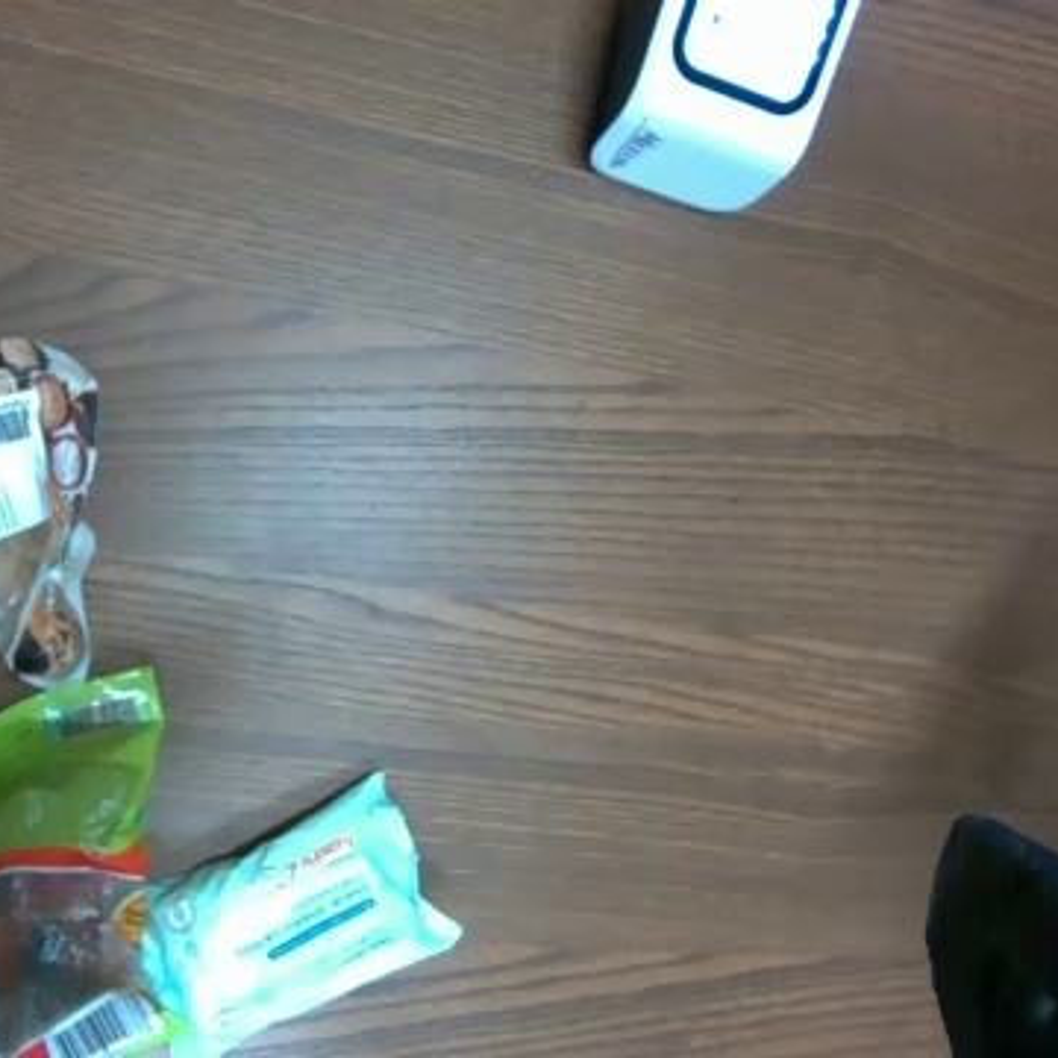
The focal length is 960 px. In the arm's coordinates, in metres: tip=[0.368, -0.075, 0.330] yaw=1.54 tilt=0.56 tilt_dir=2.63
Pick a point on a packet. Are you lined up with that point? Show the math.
Packet: at (286, 924)
Going straight down, the gripper lands at: (194, 633)
Offset right in the image ≈ 0.038 m
Offset up in the image ≈ -0.121 m
Image right, in the arm's axes = (cos(yaw), sin(yaw)) = (cos(1.54), sin(1.54)) = (0.031, 1.000)
Image up, in the arm's axes = (-sin(yaw), cos(yaw)) = (-1.000, 0.031)
Move = offset right * image right + offset up * image up = 0.038 * (0.031, 1.000) + (-0.121) * (-1.000, 0.031) = (0.122, 0.034) m
New position = tip + move = (0.368, -0.075) + (0.122, 0.034) = (0.490, -0.041) m
Distance to move = sqrt(0.122^2 + 0.034^2) = 0.127 m
Lined up (within 0.02 m)? 0.127 >= 0.02, so no
